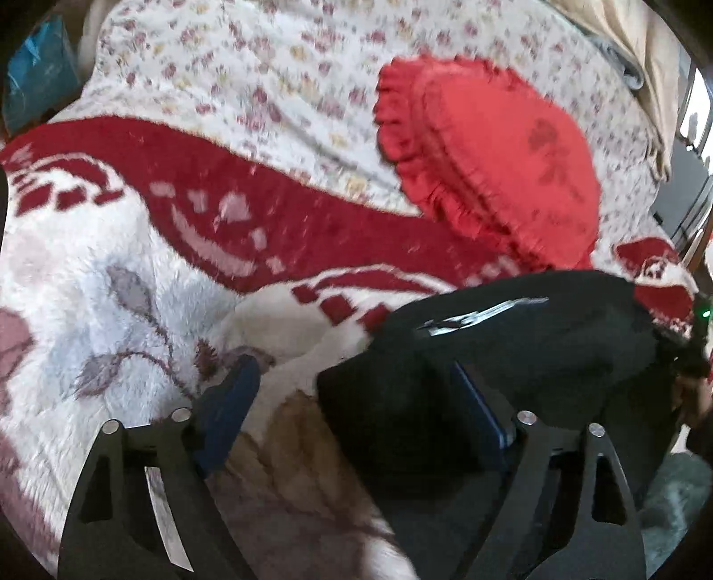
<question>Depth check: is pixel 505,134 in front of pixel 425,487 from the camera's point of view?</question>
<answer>No.</answer>
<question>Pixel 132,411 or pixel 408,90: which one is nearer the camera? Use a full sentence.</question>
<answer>Weighing pixel 132,411 against pixel 408,90 for camera distance, the nearer is pixel 132,411.</answer>
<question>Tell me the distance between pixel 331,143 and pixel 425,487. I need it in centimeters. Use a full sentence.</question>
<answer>Pixel 425,487 lies at a distance from pixel 331,143 of about 34.3 centimeters.</answer>
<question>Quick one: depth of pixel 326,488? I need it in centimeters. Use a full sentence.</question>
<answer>Looking through the camera, pixel 326,488 is about 11.1 centimeters away.</answer>
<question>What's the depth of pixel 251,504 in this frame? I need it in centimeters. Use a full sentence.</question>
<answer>The estimated depth of pixel 251,504 from the camera is 10.1 centimeters.</answer>
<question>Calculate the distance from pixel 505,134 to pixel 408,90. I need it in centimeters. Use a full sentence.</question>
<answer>Measured point to point, pixel 505,134 and pixel 408,90 are 13.6 centimeters apart.</answer>
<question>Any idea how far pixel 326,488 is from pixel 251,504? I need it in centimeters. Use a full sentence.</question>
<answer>Between pixel 326,488 and pixel 251,504, the distance is 4.1 centimeters.</answer>
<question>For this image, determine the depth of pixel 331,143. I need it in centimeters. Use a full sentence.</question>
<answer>The distance between the lens and pixel 331,143 is 30.1 centimeters.</answer>
